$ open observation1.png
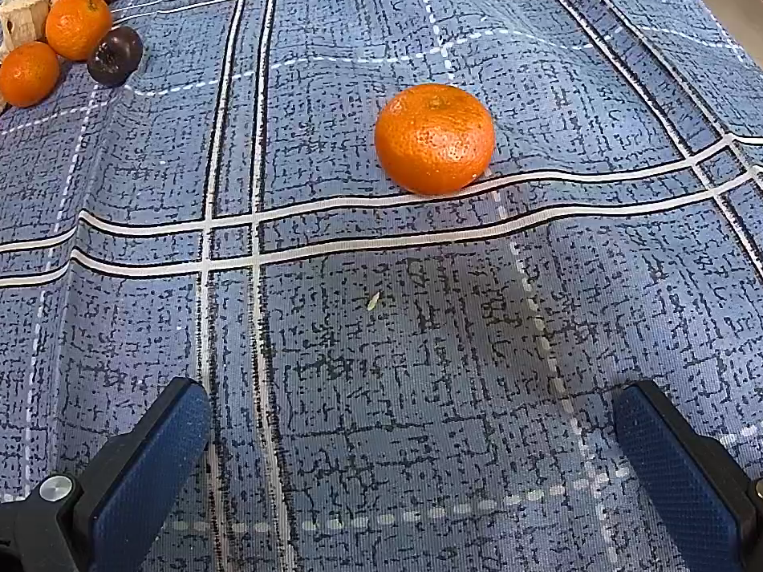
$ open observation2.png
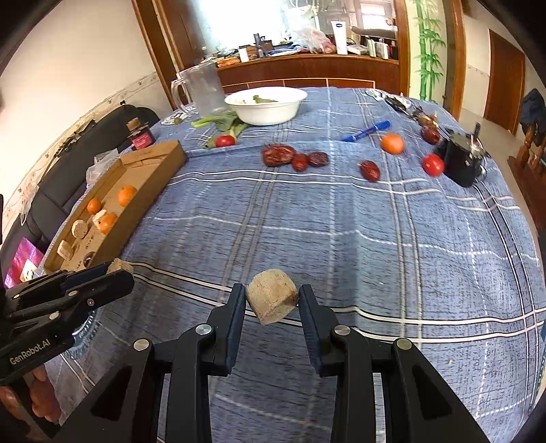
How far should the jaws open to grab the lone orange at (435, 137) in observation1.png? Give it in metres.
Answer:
roughly 0.033 m
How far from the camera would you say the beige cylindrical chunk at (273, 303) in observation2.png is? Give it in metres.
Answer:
roughly 0.104 m
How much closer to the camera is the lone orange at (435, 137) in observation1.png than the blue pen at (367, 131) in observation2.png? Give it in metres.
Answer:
0.151 m
